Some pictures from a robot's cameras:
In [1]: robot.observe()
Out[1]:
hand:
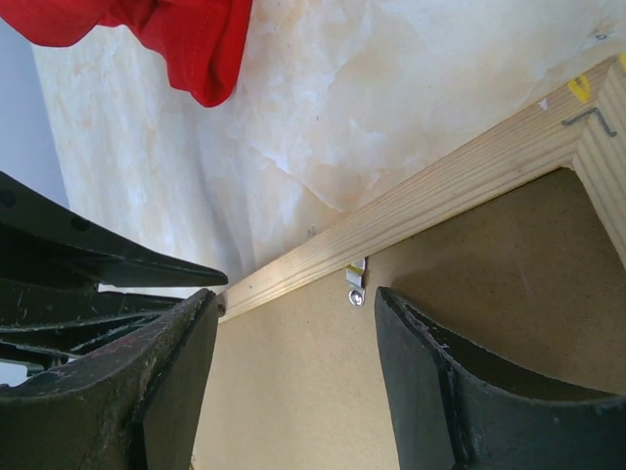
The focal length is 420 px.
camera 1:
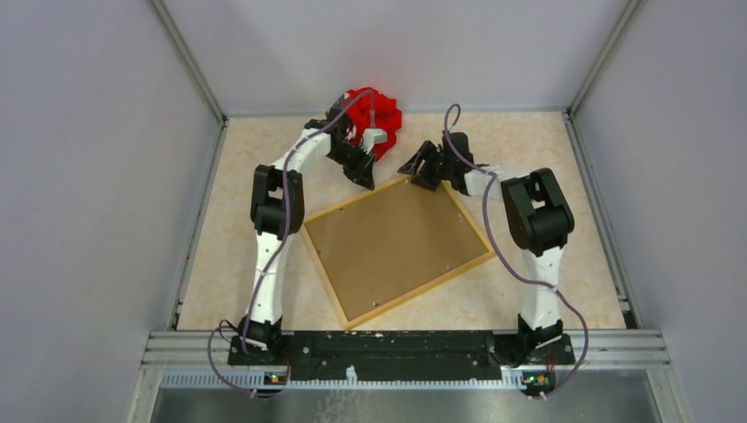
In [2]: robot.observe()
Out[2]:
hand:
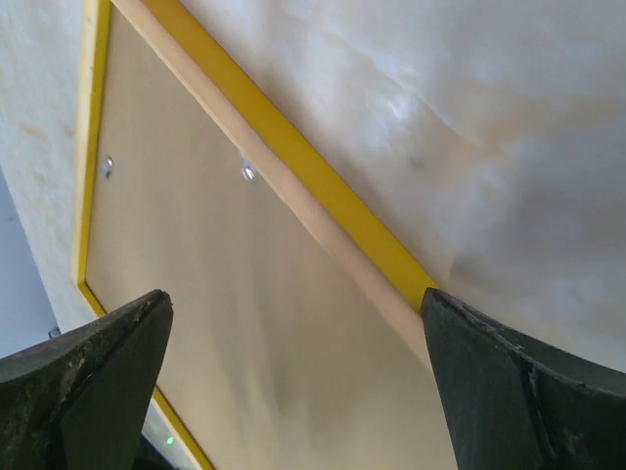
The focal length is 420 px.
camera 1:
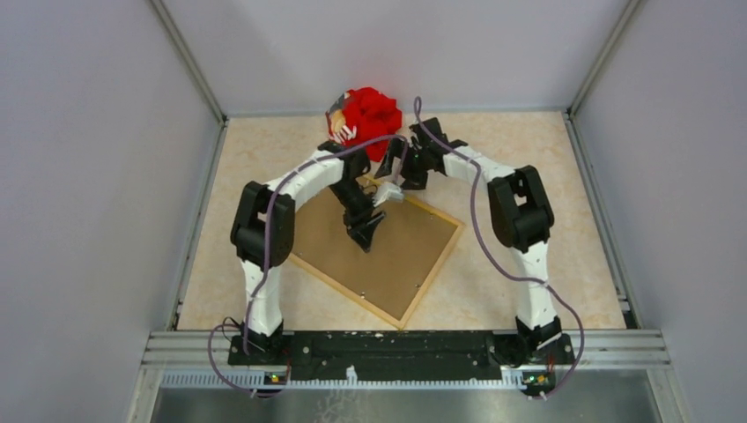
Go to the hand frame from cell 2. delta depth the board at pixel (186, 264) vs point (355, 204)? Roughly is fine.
I'd say 0.12 m.

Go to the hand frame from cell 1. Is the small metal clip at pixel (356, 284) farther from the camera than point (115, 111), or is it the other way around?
Point (115, 111) sits farther back.

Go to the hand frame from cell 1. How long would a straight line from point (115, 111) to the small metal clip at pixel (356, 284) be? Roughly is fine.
0.30 m

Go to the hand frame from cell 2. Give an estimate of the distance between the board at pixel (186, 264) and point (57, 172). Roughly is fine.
~0.20 m

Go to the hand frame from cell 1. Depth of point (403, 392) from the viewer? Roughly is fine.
It's roughly 0.11 m from the lens.

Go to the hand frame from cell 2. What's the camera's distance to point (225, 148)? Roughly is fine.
0.21 m or so.

